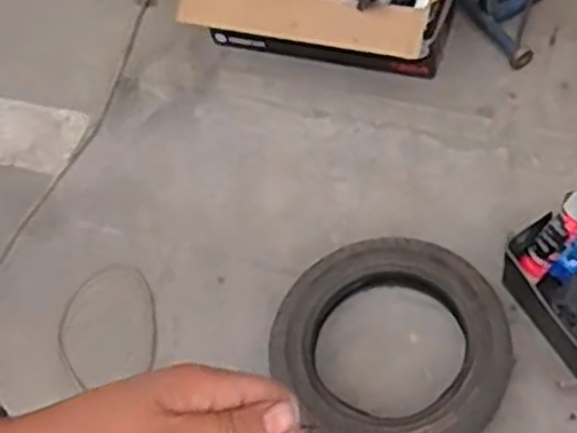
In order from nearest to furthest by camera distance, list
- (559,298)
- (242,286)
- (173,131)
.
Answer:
(559,298) → (242,286) → (173,131)

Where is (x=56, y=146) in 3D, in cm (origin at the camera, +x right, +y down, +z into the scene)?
(-42.4, -13.1, 164.9)

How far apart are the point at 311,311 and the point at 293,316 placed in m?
0.034

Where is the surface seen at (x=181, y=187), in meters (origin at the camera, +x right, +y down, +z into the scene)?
(-0.189, -0.053, 1.575)

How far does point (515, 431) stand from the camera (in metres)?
1.286

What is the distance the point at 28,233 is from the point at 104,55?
0.408 m

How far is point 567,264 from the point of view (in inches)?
53.04

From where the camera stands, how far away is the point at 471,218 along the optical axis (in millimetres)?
1421

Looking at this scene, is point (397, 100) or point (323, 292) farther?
point (397, 100)

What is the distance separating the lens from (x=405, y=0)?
153.9 cm

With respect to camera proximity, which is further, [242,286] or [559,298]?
[242,286]

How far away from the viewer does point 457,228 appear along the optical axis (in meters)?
1.421

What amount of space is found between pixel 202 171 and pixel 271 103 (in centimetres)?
18.3

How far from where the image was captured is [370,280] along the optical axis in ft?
4.575

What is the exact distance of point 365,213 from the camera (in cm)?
149.0

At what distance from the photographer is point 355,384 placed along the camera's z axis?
1.358 meters

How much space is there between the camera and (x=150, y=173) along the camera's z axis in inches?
62.71

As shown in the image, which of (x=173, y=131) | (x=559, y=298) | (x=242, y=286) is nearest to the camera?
(x=559, y=298)

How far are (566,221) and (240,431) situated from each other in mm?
1050

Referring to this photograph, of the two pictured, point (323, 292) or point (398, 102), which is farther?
point (398, 102)

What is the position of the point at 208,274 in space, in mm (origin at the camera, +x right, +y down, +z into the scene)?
(-132, 98, 1480)

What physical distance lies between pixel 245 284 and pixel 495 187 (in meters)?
0.461

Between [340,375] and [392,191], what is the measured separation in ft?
1.120
